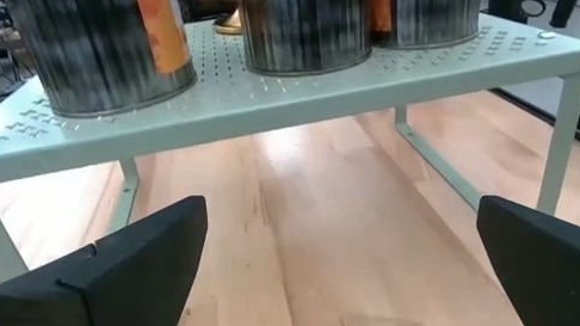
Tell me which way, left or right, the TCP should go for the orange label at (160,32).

Left, no doubt.

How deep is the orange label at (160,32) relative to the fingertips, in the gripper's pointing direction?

3.7 inches ahead.

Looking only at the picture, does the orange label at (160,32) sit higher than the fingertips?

Yes.

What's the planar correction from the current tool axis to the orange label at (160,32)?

It's 3.2 inches left and 1.8 inches up in the gripper's frame.

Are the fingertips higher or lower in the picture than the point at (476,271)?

In the picture, the fingertips appear higher than the point at (476,271).

